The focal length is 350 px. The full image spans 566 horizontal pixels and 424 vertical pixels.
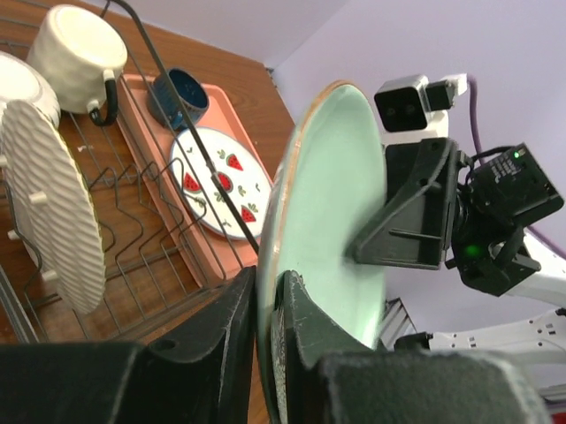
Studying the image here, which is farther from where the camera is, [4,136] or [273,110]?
[273,110]

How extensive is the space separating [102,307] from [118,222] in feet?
0.36

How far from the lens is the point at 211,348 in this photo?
2.55 inches

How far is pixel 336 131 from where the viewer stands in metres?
0.19

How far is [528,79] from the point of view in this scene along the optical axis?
0.70 m

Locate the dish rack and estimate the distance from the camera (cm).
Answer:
[146, 274], 42.4 cm

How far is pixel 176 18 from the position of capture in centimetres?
67.1

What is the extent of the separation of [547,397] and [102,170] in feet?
2.98

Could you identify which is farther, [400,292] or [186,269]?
[400,292]

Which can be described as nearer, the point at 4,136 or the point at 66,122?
the point at 4,136

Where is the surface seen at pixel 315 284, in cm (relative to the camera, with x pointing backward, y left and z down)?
(-19.9, -1.5, 4.0)

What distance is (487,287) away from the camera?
0.36 meters

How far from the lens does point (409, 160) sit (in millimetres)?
280

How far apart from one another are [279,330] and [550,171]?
0.80m

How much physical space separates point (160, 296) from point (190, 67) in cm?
47.8

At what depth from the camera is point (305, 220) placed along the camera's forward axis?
0.606ft

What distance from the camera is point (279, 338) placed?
4.70 inches

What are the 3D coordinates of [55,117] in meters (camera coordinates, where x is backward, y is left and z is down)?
(-0.360, 0.247, -0.103)
